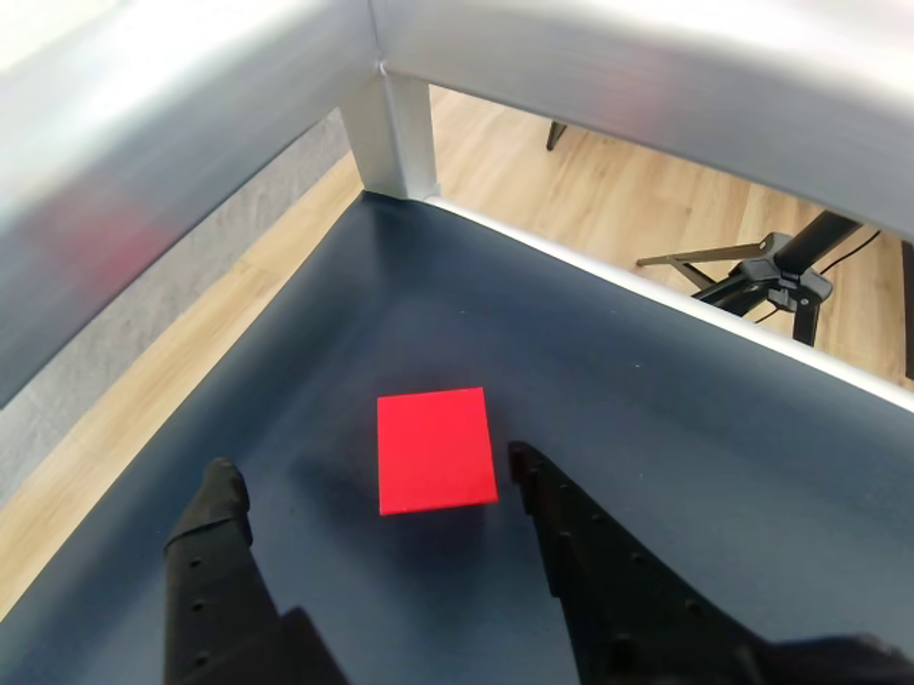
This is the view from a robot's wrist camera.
How wide should I open the fingers to get around the red cube, in millimeters? I'd put it at 30 millimeters.
Say the depth of the red cube. Give it in millimeters. It's roughly 92 millimeters from the lens.
I want to know how far the red cube at pixel (436,450) is from the dark blue table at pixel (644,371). Give it in millimeters. 84 millimeters or so.
